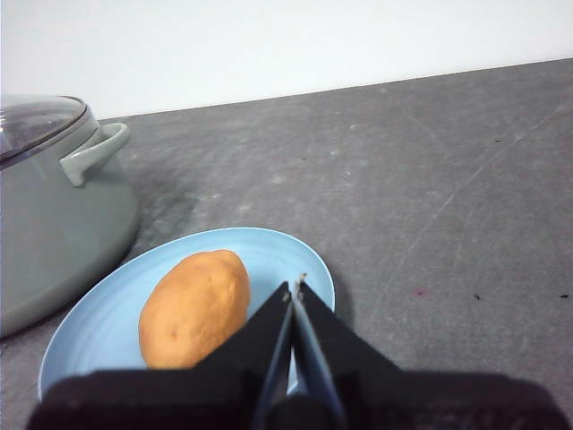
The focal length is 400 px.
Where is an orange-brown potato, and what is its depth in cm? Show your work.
Pixel: (195, 308)
Edges: (141, 353), (243, 266)
Span in the image = sqrt((243 - 141)^2 + (353 - 266)^2) = 134 px
Physical span: about 8.2 cm
Distance = focal length * physical span / span in the image = 400 * 8.2 / 134 = 24.5 cm
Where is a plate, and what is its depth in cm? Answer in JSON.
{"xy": [96, 338], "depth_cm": 29.9}
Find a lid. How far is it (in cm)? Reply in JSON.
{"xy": [19, 124], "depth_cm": 41.9}
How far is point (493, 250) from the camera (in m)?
0.311
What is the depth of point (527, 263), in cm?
29.2
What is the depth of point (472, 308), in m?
0.269
